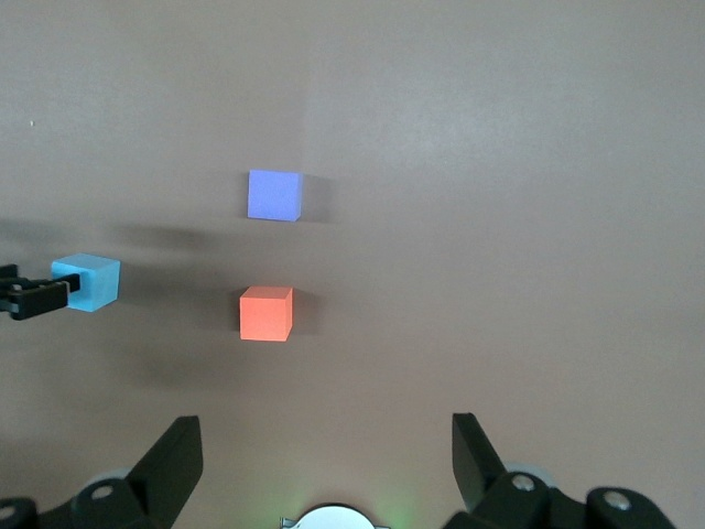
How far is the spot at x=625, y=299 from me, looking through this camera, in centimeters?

62.5 cm.

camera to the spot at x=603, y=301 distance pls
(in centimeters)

62.6 cm.

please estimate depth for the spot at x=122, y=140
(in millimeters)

586 mm.

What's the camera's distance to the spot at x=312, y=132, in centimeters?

57.9 cm.

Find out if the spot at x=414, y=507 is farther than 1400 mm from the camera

No.

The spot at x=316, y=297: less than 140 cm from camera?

Yes.

